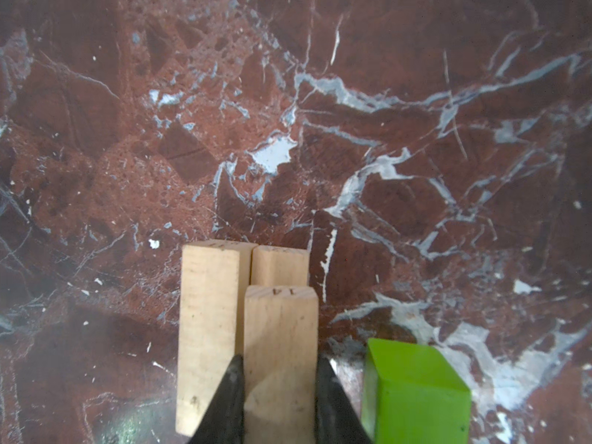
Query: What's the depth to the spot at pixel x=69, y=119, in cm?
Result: 13.3 cm
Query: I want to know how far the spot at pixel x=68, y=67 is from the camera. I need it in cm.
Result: 13.2 cm
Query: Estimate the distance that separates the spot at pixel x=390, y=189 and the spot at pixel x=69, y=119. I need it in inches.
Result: 7.0 in
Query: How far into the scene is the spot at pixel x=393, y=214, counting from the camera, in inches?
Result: 4.6 in
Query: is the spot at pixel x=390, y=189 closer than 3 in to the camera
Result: No
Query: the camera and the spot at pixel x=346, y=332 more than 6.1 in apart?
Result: No
